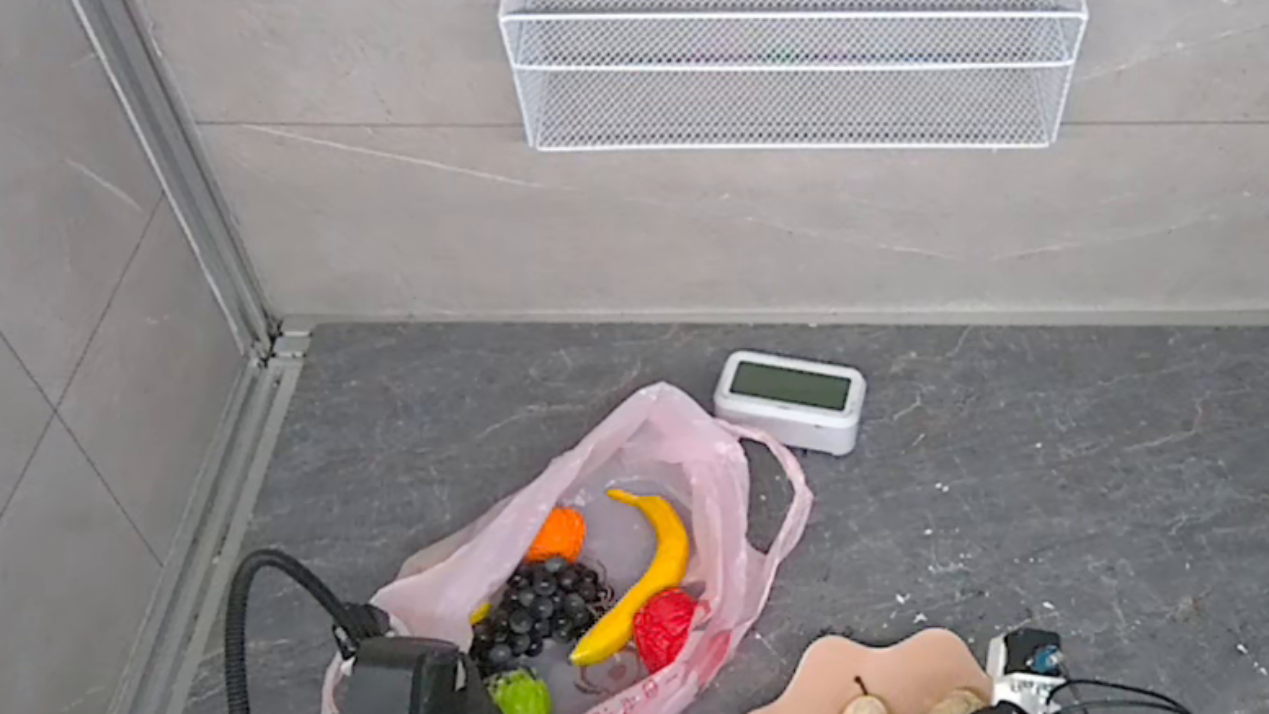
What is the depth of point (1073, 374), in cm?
119.6
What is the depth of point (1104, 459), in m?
1.123
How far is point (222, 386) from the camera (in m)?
1.233
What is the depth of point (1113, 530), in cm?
107.3
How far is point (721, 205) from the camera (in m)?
1.160
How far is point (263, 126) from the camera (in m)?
1.093
